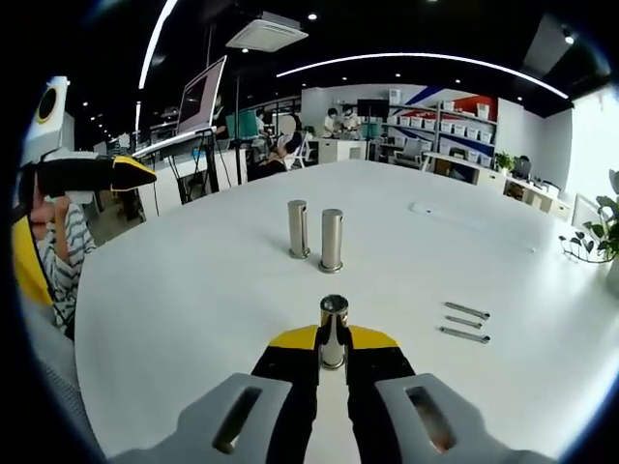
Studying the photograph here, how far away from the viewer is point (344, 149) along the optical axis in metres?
3.289

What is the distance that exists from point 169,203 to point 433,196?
1.933 metres

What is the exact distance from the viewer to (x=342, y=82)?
454.7cm

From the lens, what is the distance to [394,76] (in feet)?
12.989

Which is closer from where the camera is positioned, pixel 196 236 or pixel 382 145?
pixel 196 236

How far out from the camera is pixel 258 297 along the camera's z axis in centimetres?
17.9

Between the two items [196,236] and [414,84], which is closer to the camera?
[196,236]

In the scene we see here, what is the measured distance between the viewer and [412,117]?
4048 mm

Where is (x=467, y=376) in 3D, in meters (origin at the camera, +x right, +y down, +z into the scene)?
(0.109, 0.105, 0.096)

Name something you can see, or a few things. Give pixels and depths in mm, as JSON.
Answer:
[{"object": "cotter pins", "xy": [466, 322], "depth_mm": 142}, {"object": "metal pin", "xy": [334, 320], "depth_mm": 99}]

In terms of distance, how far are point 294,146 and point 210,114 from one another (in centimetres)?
200.3

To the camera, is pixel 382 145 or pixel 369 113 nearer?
pixel 369 113

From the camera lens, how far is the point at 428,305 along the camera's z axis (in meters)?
0.167

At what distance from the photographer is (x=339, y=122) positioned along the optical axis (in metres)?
4.238

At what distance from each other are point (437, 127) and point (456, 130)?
1.505 ft

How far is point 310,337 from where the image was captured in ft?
0.307

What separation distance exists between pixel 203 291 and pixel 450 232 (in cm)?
36.5

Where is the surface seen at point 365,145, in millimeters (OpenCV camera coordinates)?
(835, -1761, 3617)
